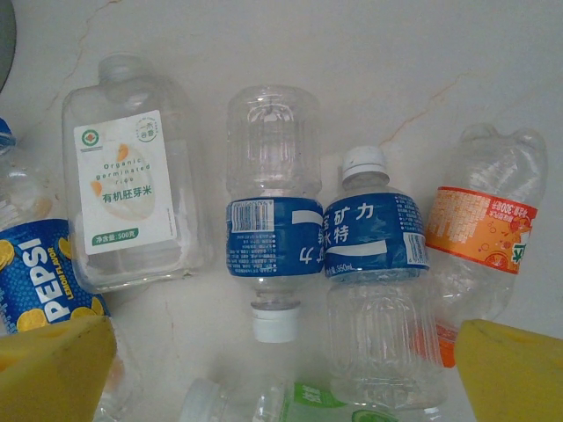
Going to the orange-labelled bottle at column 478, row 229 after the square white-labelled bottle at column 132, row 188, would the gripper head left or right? right
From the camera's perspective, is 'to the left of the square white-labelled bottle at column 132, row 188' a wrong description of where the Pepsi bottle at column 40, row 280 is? no
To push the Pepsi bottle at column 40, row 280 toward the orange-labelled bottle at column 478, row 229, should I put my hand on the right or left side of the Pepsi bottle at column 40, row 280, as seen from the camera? left
